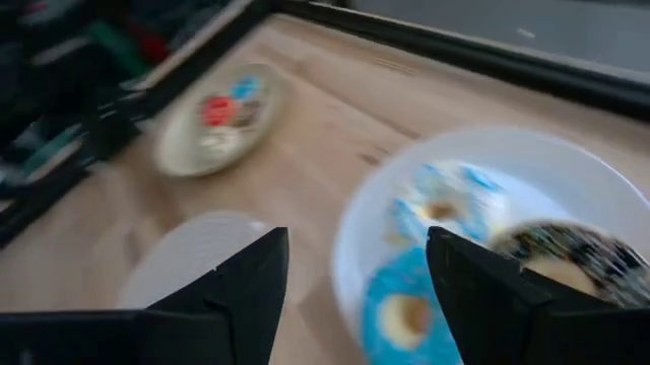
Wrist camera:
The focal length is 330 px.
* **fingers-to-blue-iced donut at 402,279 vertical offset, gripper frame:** down by 0.065 meters
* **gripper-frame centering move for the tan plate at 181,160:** left by 0.209 meters, then down by 0.069 meters
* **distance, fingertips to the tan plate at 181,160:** 0.390 meters
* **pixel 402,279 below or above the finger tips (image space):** below
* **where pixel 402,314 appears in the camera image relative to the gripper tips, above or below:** below
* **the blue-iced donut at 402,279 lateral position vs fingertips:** right by 0.032 meters
